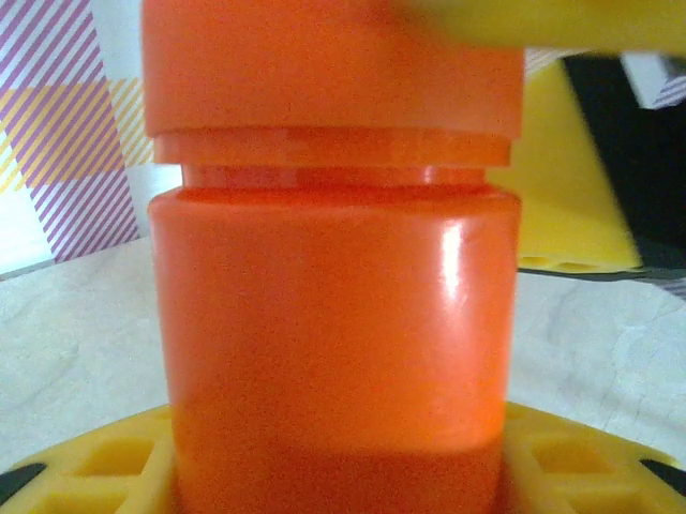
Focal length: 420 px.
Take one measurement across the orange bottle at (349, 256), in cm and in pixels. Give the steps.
Real span ≈ 4.9 cm
Opposite edges: (154, 256), (515, 256)
Span in pixels = 515 - 154 = 361 px
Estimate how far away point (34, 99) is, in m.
0.356
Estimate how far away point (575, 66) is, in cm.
11.0
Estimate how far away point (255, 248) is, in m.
0.048
